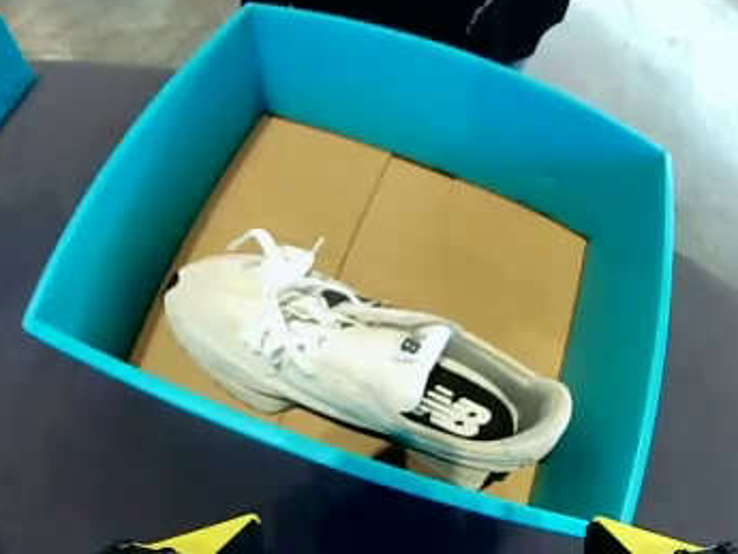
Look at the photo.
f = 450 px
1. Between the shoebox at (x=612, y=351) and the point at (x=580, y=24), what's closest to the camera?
That's the shoebox at (x=612, y=351).
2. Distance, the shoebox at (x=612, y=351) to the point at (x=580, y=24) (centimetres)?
They're about 235.4 cm apart.
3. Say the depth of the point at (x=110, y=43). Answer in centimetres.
The point at (x=110, y=43) sits about 163.1 cm away.
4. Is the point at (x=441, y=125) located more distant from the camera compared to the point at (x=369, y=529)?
yep
